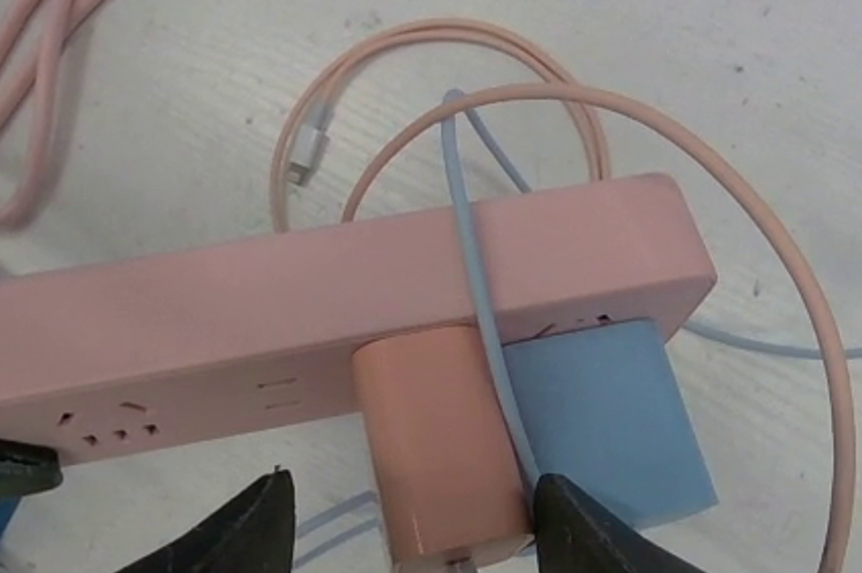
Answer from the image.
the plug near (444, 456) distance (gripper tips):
10 millimetres
